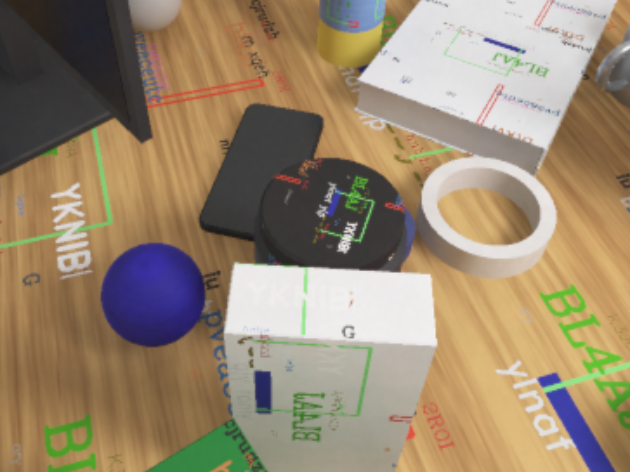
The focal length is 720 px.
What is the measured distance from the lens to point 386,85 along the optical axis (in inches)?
23.45

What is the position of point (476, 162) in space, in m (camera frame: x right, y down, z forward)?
(0.126, -0.058, 0.561)

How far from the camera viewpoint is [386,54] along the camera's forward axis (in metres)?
0.622

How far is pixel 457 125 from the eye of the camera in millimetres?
586

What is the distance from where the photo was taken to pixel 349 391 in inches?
12.97

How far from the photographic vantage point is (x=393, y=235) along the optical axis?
392mm

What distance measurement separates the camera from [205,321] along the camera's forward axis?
49.1 centimetres

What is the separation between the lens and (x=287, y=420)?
0.358m

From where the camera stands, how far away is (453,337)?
0.493m

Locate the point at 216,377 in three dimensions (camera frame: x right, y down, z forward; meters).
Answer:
(-0.064, 0.091, 0.467)

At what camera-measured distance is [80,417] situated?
446 mm
